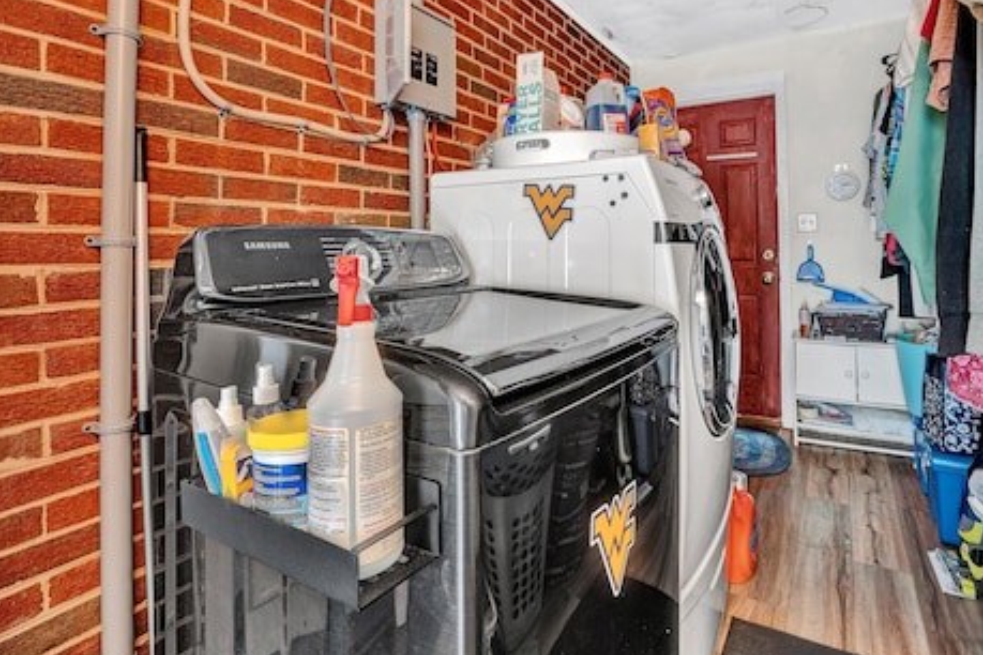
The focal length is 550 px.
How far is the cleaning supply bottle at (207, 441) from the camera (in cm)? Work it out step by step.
Edge pixels: (203, 397), (218, 496)
Actual span: about 13.9 cm
Span in pixels = sqrt((218 - 203)^2 + (496 - 397)^2) = 100 px
Distance from the camera = focal length * actual span / span in pixels = 550 * 13.9 / 100 = 76.5 cm
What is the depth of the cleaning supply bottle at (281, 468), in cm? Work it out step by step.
Edge pixels: (293, 408), (293, 526)
Actual span: about 13.9 cm
Span in pixels = 526 - 408 = 118 px
Distance from the camera = focal length * actual span / span in pixels = 550 * 13.9 / 118 = 64.8 cm
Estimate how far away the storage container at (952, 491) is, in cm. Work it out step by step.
Edge pixels: (953, 454), (942, 543)
Actual span: about 35.5 cm
Span in pixels = sqrt((953 - 942)^2 + (543 - 454)^2) = 90 px
Distance from the camera = focal length * actual span / span in pixels = 550 * 35.5 / 90 = 216.9 cm
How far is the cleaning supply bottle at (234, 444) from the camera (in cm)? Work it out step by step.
Edge pixels: (231, 385), (240, 502)
Actual span: about 15.3 cm
Span in pixels = sqrt((240 - 231)^2 + (502 - 385)^2) = 117 px
Distance from the camera = focal length * actual span / span in pixels = 550 * 15.3 / 117 = 71.9 cm
